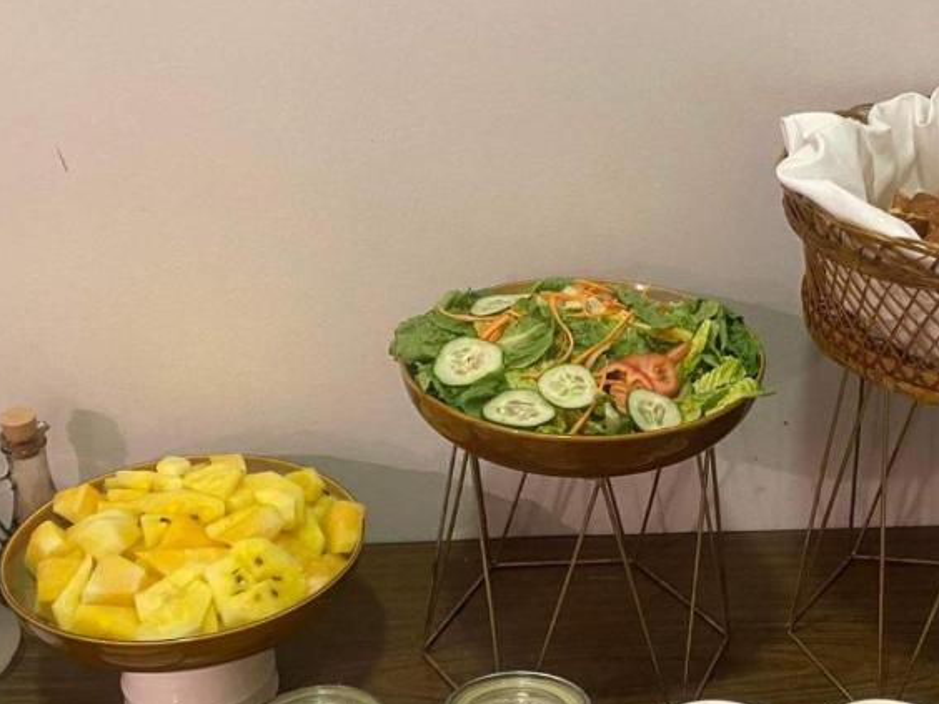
- How far is the salad bowl at <570, 445> from me, looking through this camera? I need it in feet.
= 3.9
- Give me the depth of the spot at <195, 200>. I need it in feet.
= 4.6
- Estimate the distance from the camera to the spot at <733, 385>. I need it in feet.
= 4.1
- What distance is the spot at <302, 581> from the camera at? I need it in feet.
= 4.2
